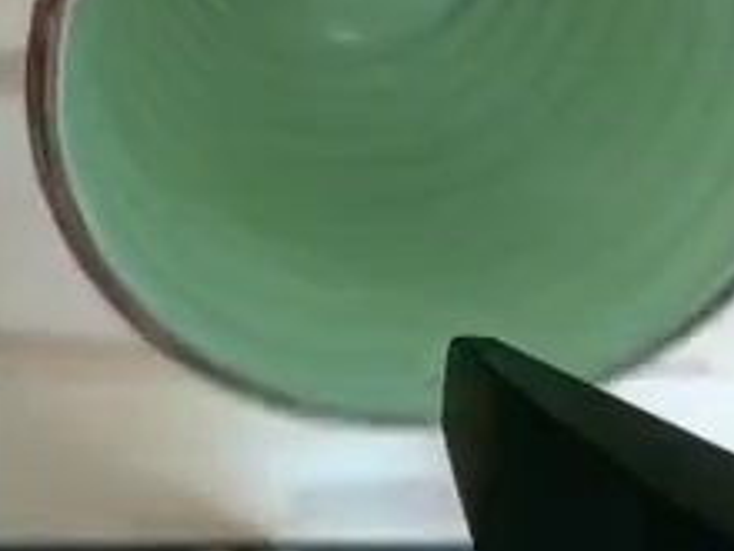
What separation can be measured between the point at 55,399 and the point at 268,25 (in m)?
0.13

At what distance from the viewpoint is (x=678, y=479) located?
0.08 metres

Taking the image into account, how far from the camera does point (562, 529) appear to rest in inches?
3.57

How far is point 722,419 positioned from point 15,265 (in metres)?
0.19

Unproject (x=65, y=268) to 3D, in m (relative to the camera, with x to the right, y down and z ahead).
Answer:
(-0.075, -0.001, 0.262)

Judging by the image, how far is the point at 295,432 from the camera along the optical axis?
11.81 inches

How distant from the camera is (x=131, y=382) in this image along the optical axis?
0.29 metres

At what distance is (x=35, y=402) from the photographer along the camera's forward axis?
0.29 meters

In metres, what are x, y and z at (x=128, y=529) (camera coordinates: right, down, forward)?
(-0.071, 0.075, 0.317)

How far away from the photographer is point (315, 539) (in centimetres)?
32.6

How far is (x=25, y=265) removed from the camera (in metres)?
0.26

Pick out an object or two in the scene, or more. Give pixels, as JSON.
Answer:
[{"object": "light green mug", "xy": [438, 28]}]

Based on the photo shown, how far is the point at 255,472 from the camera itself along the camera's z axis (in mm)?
307
